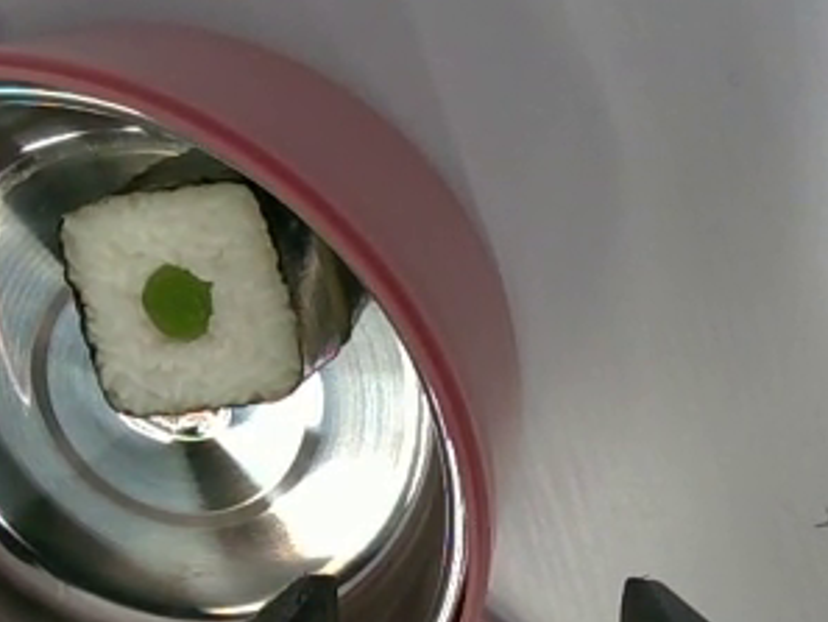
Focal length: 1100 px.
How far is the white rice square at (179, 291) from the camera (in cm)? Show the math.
Real size: about 4.0 cm
Endpoints: (151, 192), (213, 407)
Size in the image = sqrt((213 - 151)^2 + (407 - 192)^2) = 224 px
Distance from the camera = focal length * real size / size in the image = 1100 * 4.0 / 224 = 19.6 cm
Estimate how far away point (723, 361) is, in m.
0.22
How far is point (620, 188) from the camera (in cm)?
20.8
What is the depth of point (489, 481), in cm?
17.0
